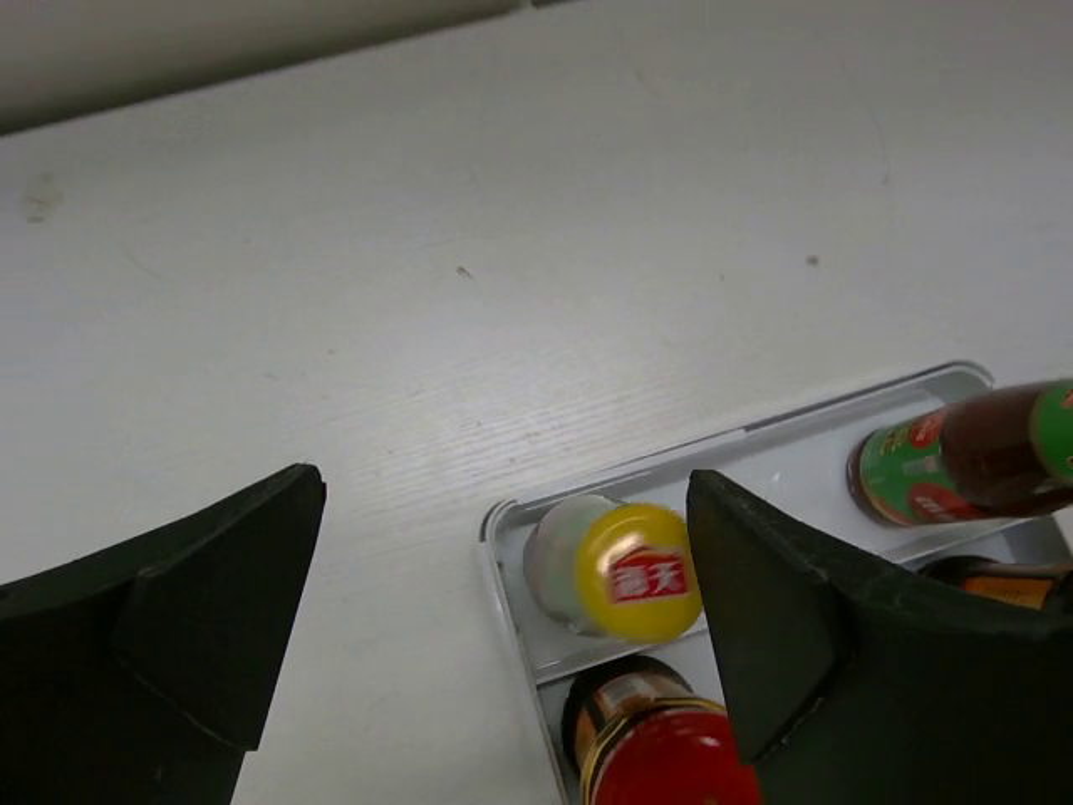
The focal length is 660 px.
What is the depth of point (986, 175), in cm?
39.7
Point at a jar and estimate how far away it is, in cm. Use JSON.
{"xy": [606, 562], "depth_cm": 15.4}
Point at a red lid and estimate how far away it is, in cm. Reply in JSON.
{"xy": [676, 758], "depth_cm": 19.3}
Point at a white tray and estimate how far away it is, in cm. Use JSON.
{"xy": [788, 457], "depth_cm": 35.2}
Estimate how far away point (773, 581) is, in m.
0.096
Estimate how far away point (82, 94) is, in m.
0.407
